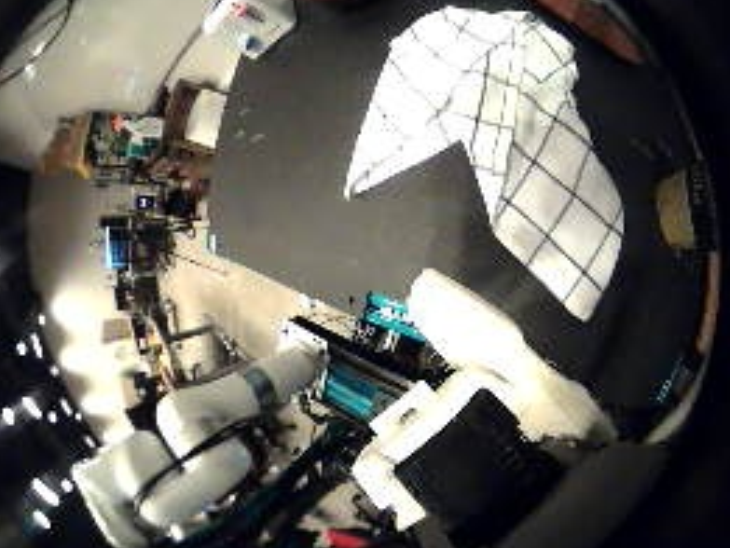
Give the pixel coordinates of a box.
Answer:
[239, 12]

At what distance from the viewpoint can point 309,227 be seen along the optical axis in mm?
335

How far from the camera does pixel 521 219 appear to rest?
0.654 ft

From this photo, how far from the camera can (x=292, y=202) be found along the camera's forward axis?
348mm

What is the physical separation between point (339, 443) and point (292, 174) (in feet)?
2.19

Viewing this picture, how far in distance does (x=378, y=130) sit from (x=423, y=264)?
18.4cm

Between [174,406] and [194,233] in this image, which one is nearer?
[174,406]

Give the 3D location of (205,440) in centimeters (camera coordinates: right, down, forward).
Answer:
(-19.7, 22.5, 18.3)

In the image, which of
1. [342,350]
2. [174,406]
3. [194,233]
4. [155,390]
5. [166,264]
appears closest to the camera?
[174,406]

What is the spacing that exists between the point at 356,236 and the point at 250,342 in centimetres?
197.8

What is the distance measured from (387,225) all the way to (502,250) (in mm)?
142

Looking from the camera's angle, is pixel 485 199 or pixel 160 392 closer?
pixel 485 199

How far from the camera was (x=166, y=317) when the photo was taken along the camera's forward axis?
3.12 metres

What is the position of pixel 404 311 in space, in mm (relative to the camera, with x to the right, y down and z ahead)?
(55, 53, 298)

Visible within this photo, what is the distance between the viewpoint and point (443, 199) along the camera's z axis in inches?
9.48

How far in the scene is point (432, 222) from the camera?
25.0cm

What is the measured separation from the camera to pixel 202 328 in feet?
6.54

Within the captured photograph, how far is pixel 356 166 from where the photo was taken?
0.852 feet
